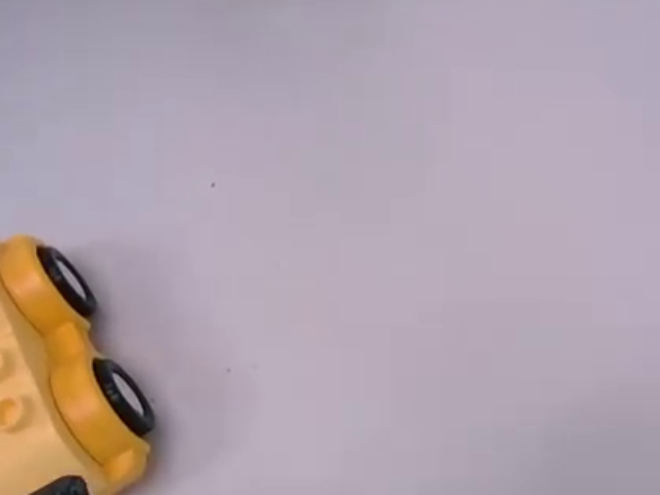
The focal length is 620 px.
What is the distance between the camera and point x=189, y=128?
Roughly 26.1 cm
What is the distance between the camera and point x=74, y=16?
Roughly 30.1 cm
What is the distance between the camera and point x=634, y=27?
Roughly 25.5 cm
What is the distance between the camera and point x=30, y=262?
Roughly 20.3 cm
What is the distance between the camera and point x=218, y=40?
Roughly 28.2 cm
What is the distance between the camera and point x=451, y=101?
Roughly 24.9 cm
